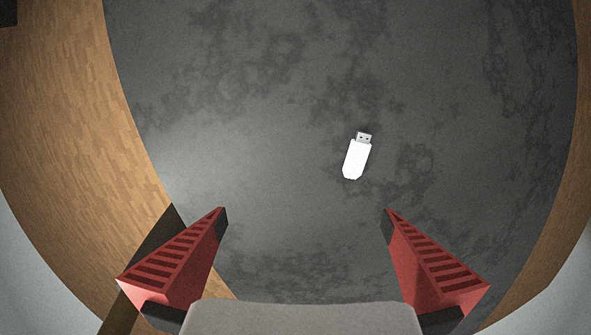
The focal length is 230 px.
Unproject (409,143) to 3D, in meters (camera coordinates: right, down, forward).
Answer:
(0.116, -0.024, 0.212)

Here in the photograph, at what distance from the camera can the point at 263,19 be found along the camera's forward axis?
0.165 metres

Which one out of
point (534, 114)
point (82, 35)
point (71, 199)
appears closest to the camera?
point (534, 114)

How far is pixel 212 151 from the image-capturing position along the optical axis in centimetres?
21.9

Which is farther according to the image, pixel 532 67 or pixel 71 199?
pixel 71 199

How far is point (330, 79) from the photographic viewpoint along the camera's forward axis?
18.8 cm

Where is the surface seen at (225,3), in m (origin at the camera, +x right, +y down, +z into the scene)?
(-0.061, -0.143, 0.156)

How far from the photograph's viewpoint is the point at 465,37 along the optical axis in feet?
0.521

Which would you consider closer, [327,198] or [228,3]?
[228,3]

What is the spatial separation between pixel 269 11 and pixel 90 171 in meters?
1.587

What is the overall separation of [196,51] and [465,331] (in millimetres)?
1030

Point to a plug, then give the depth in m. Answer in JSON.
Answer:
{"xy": [357, 155], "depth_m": 0.208}

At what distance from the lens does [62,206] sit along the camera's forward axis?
3.995ft

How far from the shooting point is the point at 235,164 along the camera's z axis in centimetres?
22.5

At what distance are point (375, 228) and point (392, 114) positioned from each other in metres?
0.139

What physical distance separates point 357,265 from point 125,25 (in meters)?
0.408

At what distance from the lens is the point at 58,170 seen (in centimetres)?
105.9

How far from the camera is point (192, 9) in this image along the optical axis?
0.157 m
